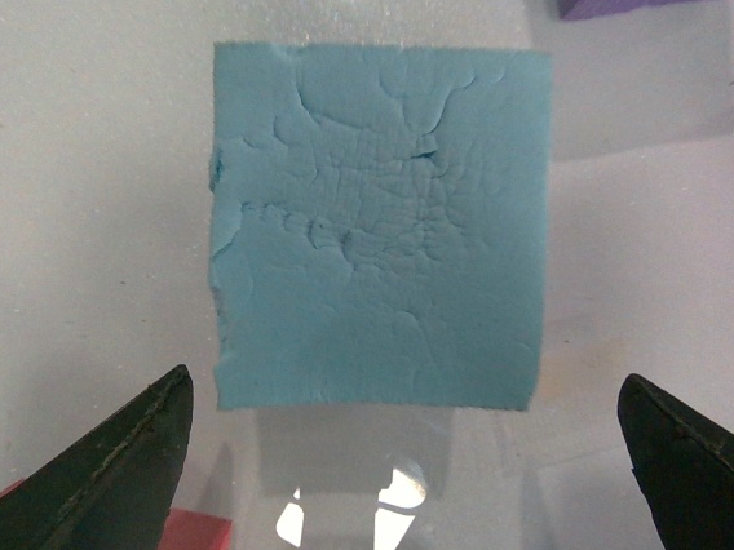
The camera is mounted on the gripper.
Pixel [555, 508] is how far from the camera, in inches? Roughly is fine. Roughly 5 in.
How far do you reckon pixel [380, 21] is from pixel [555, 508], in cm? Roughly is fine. Around 14 cm.
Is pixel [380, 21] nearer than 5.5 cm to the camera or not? No
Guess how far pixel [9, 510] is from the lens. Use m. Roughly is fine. The camera is 0.06 m from pixel [9, 510].
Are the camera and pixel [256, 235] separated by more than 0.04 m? Yes
